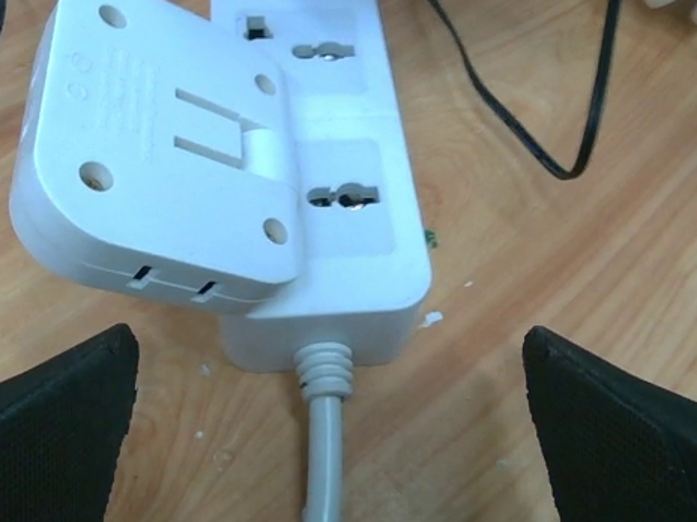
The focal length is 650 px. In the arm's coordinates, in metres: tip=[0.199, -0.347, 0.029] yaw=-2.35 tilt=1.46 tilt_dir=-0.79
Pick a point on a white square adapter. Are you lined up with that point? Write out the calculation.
White square adapter: at (215, 195)
Going straight down, the gripper lands at: (328, 339)
Gap right in the picture ≈ -0.024 m
Gap up in the picture ≈ 0.010 m
Picture right, in the arm's axes = (cos(yaw), sin(yaw)) = (cos(-2.35), sin(-2.35)) = (-0.703, -0.711)
Picture up, in the arm's axes = (-sin(yaw), cos(yaw)) = (0.711, -0.703)
Move = gap right * picture right + gap up * picture up = -0.024 * (-0.703, -0.711) + 0.010 * (0.711, -0.703) = (0.024, 0.010) m
Goal = tip + move = (0.199, -0.347) + (0.024, 0.010) = (0.223, -0.337) m
Distance to move = sqrt(0.024^2 + 0.010^2) = 0.026 m
Lined up (within 0.02 m)? 0.026 >= 0.02, so no
